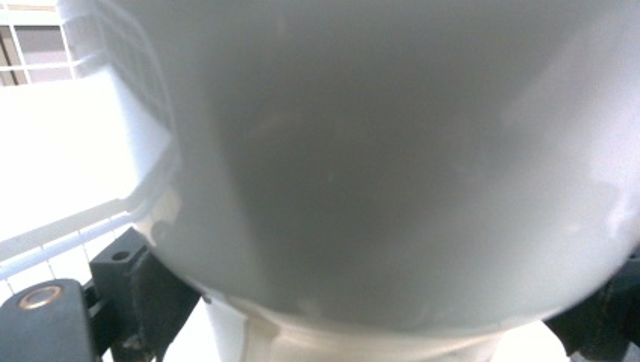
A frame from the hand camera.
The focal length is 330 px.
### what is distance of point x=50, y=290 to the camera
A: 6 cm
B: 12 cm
A: 6 cm

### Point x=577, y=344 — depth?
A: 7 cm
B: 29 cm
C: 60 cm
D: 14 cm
A: 7 cm

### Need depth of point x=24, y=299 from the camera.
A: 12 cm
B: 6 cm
B: 6 cm

